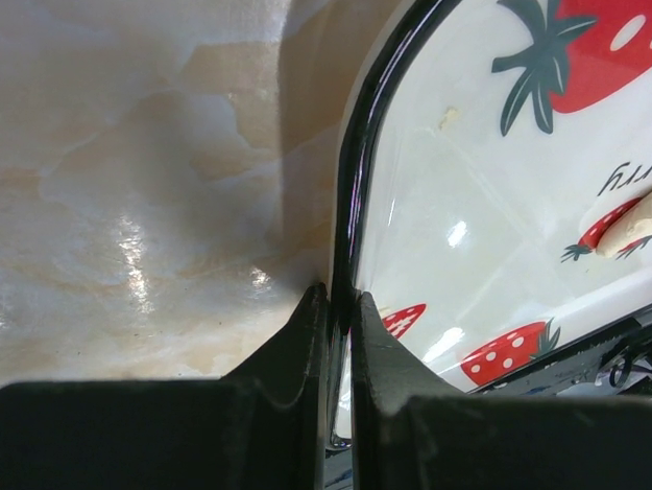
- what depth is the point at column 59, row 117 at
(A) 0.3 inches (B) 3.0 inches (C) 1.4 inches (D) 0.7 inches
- (B)
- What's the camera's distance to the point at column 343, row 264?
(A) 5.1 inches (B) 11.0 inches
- (A)
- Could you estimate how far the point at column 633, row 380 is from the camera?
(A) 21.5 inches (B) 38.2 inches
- (A)
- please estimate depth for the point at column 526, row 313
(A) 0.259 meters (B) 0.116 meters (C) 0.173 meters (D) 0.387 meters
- (A)
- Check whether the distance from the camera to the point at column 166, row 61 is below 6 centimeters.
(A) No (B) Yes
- (A)
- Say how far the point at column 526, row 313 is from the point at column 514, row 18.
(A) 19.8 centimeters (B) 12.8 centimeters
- (A)
